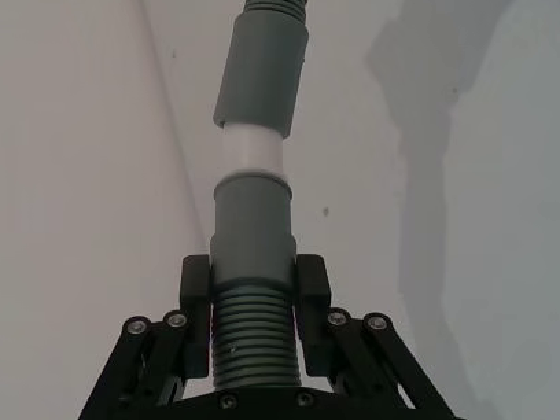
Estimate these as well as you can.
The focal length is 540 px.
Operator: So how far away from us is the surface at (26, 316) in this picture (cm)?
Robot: approx. 44.6 cm
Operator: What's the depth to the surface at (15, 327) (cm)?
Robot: approx. 43.6 cm
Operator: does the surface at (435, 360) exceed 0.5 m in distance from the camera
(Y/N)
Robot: N
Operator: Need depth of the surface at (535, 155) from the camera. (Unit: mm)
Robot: approx. 227 mm
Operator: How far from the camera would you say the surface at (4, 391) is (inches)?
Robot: approx. 16.2 in
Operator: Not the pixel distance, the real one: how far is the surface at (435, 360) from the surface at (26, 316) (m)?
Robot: approx. 0.346 m
